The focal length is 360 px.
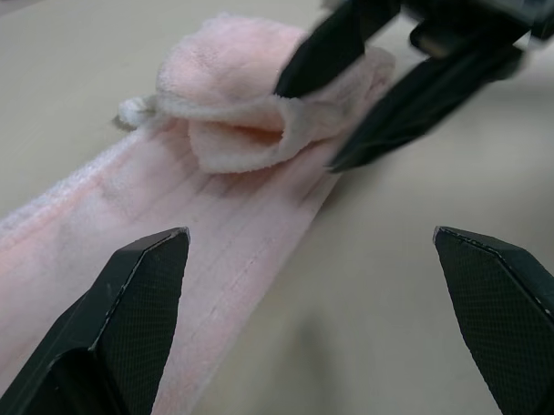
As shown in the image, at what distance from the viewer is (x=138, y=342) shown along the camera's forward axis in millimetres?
68

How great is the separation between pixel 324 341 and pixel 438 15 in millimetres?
136

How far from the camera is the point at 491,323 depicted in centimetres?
7.5

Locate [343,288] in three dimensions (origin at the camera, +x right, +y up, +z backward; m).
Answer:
(0.027, -0.033, -0.143)

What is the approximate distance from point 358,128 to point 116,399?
11.6 cm

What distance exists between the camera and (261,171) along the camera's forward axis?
18.5 centimetres

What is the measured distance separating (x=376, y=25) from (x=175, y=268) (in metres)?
0.148

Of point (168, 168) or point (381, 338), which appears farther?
point (168, 168)

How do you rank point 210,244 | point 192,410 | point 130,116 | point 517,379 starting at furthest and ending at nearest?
point 130,116
point 210,244
point 192,410
point 517,379

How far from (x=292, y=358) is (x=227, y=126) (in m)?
0.115

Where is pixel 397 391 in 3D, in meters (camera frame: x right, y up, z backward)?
(0.039, -0.060, -0.116)

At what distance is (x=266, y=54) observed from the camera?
0.693 feet

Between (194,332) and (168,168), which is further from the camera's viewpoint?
(168,168)

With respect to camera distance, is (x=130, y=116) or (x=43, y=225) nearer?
(x=43, y=225)

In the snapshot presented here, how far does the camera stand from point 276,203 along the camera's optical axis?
0.567 ft

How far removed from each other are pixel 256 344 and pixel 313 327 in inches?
0.87

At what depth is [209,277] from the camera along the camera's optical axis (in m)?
0.146

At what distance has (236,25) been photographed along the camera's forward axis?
22.1 cm

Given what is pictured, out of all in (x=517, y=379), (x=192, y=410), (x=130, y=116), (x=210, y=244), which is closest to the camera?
(x=517, y=379)

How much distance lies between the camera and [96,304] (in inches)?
2.43

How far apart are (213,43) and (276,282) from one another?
0.478 feet

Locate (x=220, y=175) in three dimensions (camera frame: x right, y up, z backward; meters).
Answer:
(-0.029, 0.017, -0.184)

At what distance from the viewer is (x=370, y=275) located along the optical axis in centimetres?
14.6
